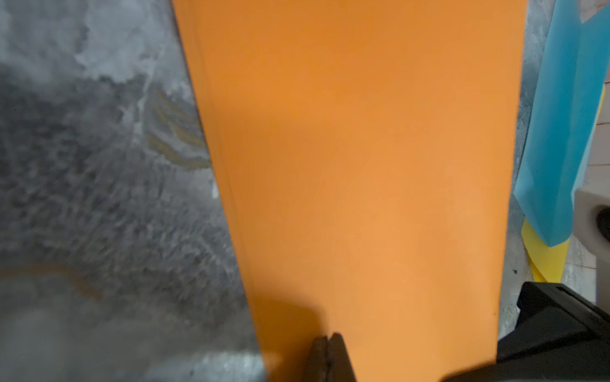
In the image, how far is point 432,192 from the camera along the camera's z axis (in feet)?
0.312

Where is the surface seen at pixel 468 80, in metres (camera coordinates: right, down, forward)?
(0.056, -0.035, 0.090)

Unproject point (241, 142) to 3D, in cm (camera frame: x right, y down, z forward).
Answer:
(-1.6, -1.2, 7.4)

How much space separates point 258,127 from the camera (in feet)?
0.246

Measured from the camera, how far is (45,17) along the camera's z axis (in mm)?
56

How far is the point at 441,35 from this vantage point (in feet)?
0.277

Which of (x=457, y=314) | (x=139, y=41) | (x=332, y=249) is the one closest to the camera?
(x=139, y=41)

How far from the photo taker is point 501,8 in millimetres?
87

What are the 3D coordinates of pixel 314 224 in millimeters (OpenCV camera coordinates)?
(3, 9, 83)

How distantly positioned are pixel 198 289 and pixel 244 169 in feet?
0.101

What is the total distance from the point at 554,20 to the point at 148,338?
38.2 centimetres

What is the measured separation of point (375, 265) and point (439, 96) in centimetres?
5.7

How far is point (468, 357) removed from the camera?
0.120 meters

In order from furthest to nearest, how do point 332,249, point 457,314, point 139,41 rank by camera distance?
1. point 457,314
2. point 332,249
3. point 139,41

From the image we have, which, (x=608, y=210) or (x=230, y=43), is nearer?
(x=230, y=43)

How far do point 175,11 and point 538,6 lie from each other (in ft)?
0.979

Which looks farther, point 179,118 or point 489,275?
point 489,275

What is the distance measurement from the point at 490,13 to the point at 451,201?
0.201ft

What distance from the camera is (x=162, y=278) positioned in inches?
2.71

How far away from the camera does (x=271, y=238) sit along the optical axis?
0.080 m

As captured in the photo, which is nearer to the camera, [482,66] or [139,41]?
[139,41]

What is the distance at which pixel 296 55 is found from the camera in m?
0.075

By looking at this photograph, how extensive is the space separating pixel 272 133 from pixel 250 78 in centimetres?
1.4
